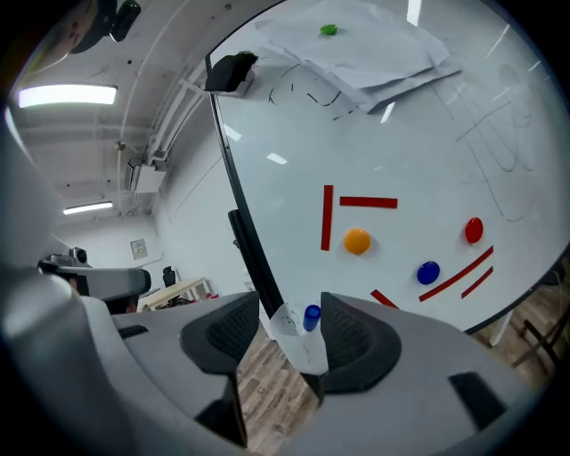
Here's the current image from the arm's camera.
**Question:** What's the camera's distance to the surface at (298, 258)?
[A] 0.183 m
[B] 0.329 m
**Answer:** [A]

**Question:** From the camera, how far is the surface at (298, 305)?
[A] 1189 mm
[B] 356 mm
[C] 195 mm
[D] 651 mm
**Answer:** [C]

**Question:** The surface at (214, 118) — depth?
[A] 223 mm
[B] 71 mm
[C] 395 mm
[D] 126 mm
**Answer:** [A]

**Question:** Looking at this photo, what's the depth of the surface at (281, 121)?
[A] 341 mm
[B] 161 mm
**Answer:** [B]

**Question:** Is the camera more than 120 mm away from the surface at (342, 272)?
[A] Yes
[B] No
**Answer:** [A]

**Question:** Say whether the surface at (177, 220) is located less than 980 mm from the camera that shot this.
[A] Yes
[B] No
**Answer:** [B]

